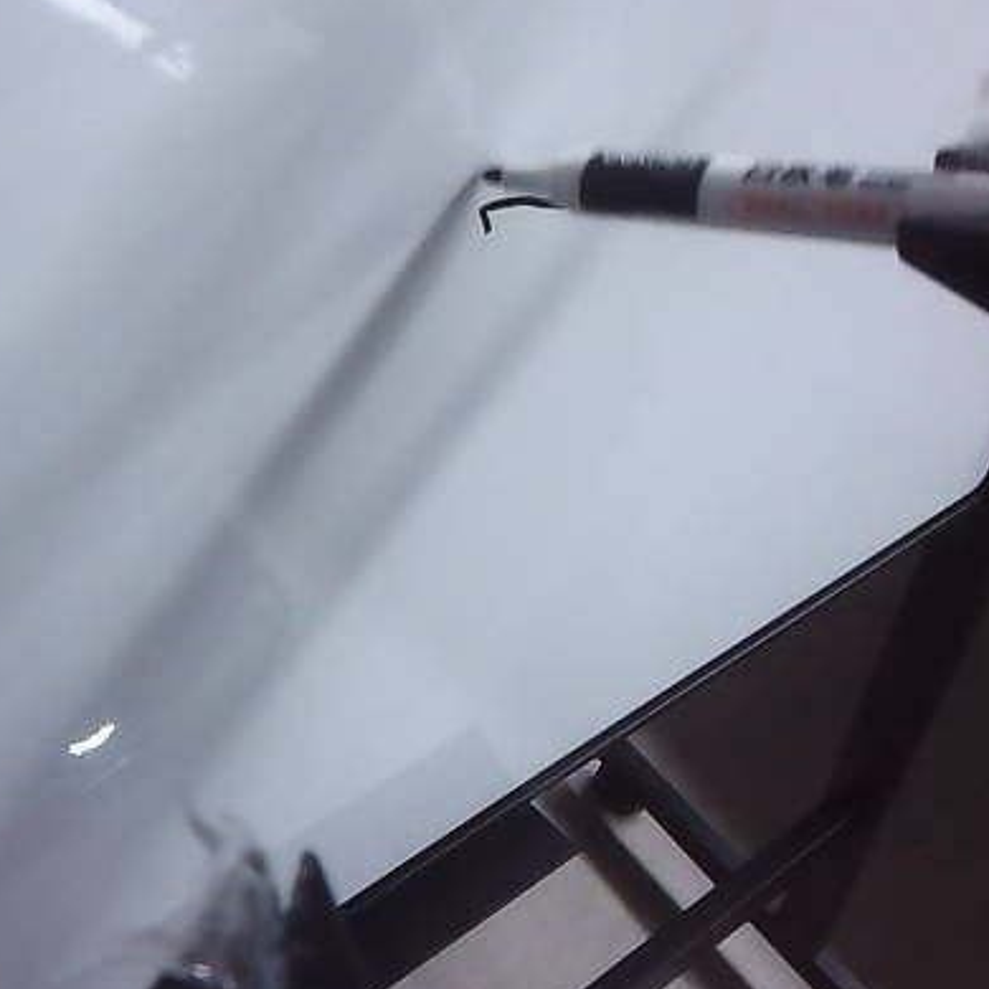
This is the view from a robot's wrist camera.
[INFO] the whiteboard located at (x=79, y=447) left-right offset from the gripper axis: Left: 6.2 centimetres.
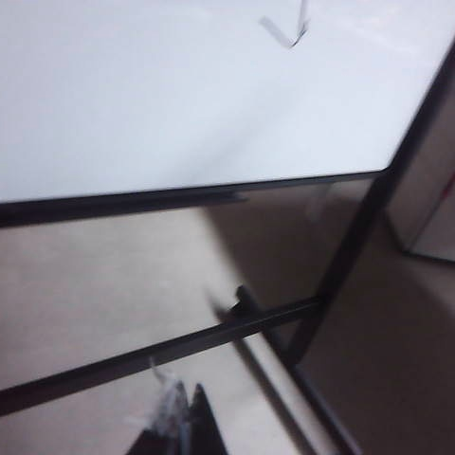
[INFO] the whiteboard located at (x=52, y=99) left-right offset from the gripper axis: Left: 15.6 centimetres.
